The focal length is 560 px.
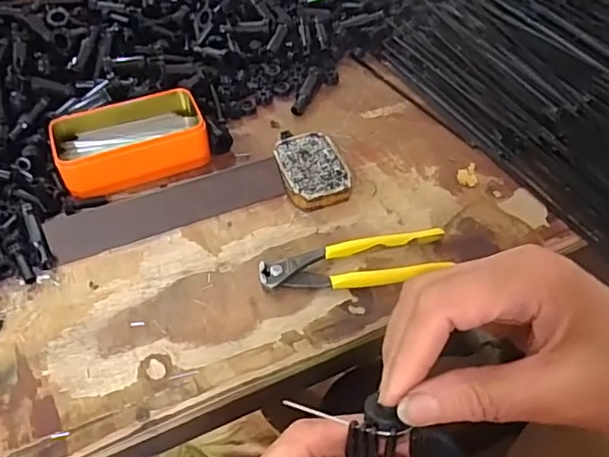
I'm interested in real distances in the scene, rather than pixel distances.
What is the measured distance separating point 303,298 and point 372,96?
11.16 inches

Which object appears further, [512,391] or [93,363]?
[93,363]

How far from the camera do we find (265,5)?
70.3 centimetres

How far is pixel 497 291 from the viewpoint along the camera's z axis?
0.216m

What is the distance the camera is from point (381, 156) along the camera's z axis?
57.9 cm

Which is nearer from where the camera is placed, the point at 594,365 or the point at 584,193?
the point at 594,365

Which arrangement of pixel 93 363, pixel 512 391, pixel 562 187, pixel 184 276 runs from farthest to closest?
pixel 562 187 → pixel 184 276 → pixel 93 363 → pixel 512 391

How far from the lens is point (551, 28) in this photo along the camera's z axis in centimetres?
62.9

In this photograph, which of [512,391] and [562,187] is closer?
[512,391]

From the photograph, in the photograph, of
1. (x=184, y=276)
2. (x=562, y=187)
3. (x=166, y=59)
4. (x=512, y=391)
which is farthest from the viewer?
(x=166, y=59)

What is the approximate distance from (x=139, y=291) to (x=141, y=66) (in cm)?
26.7

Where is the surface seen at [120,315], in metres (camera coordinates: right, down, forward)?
(-0.152, 0.071, 0.462)

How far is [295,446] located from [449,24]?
1.902 ft

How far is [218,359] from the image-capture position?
17.11 inches

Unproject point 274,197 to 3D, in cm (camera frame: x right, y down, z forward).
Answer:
(-2.9, -3.0, 54.0)

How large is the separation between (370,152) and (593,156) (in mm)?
216

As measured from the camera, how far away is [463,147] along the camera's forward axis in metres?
0.583

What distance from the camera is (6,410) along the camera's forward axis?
408 mm

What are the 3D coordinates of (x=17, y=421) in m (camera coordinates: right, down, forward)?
(-0.206, 0.138, 0.403)

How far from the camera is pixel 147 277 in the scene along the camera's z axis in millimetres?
485

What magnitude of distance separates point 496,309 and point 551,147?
1.307ft

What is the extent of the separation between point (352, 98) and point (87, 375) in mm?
400

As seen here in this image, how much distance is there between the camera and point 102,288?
1.563ft
